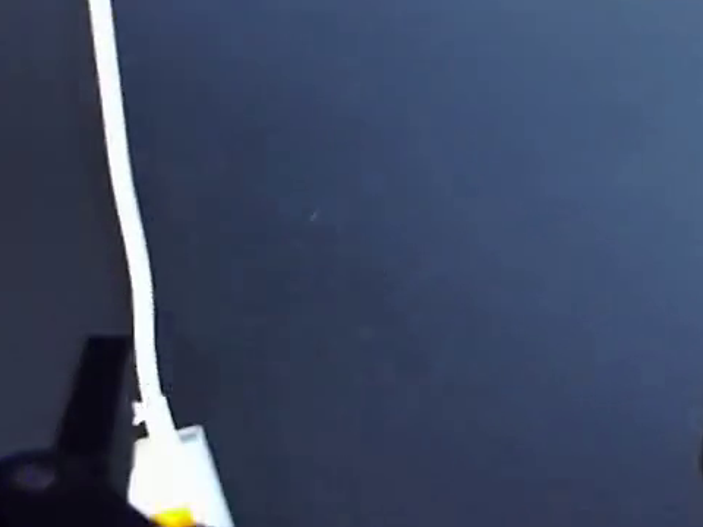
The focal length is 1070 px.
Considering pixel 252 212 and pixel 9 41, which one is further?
pixel 252 212

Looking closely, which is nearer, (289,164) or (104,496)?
(104,496)

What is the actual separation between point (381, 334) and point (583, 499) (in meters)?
0.16

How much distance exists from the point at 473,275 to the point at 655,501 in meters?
0.18

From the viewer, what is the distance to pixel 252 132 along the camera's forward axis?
561mm

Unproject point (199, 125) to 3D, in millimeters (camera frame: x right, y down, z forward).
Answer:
(-80, -73, 557)

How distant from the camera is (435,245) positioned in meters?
0.59

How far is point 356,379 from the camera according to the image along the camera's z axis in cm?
60.7

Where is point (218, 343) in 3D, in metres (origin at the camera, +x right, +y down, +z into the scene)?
(-0.074, 0.044, 0.593)

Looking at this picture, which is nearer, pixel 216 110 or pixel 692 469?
pixel 216 110

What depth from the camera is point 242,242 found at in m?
0.58

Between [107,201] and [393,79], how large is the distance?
0.16 meters

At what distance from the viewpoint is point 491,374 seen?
2.016 feet

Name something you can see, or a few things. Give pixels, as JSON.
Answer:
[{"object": "cable", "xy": [116, 111]}, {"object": "orange switch", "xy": [173, 518]}]

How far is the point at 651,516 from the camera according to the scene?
2.138ft

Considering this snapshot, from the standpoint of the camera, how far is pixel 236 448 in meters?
0.61

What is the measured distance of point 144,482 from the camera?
588 millimetres
